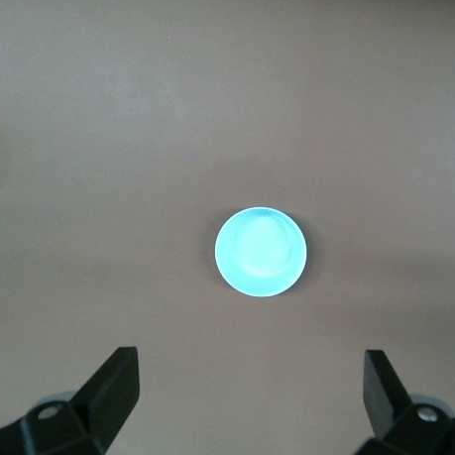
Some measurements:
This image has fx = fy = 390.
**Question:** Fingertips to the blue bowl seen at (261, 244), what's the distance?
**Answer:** My estimate: 14.8 inches.

